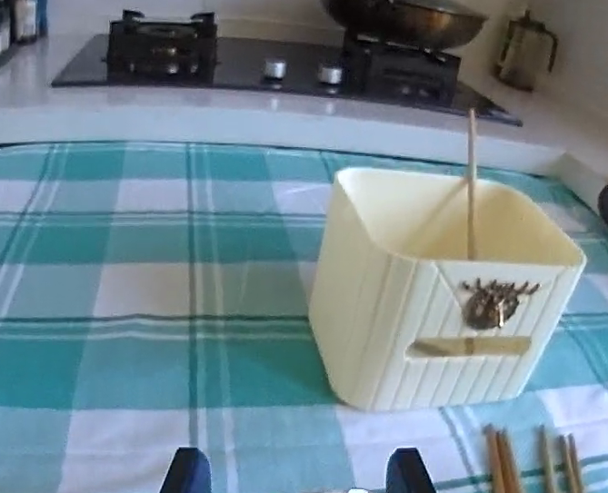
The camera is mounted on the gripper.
Camera distance of point 557,369, in centimeters? Answer: 44
If you measured from the camera, would point 473,241 or point 479,52 be closer? Answer: point 473,241
Say which is nearer to the lens: point 85,267 or point 51,416. Answer: point 51,416
how far point 479,52 from point 473,241
Report lengths in centimeters. Answer: 104
For point 393,417 and point 548,70, whose distance to the camera is larger? Answer: point 548,70
